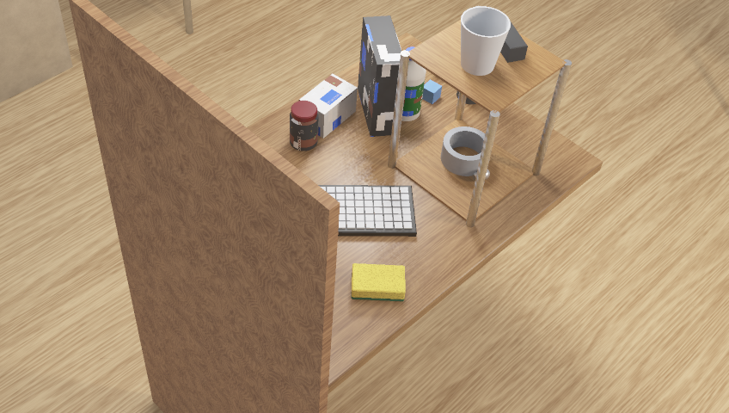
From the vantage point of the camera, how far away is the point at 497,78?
1751 millimetres

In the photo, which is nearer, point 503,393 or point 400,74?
point 400,74

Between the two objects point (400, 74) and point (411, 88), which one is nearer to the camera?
point (400, 74)

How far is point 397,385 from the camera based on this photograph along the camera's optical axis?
255.9 centimetres

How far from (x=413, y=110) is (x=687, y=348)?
119.9 centimetres

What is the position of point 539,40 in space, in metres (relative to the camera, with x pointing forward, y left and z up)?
(3.615, -0.676, 0.642)

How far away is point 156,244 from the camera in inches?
71.77

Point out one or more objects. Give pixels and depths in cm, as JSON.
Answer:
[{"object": "sponge", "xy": [378, 282], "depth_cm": 176.3}]

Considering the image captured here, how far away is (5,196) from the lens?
2922mm

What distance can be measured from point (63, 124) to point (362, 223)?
65.12 inches

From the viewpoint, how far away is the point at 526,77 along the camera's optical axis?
1.76m

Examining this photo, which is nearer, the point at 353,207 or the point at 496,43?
the point at 496,43

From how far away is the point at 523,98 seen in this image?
3382 mm

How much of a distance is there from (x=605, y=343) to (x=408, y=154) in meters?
1.03

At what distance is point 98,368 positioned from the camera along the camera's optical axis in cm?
253.7

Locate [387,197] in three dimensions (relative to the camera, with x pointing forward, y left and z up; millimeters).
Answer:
(1926, -47, 19)

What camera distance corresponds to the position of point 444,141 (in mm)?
1994

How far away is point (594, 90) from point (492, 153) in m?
1.53
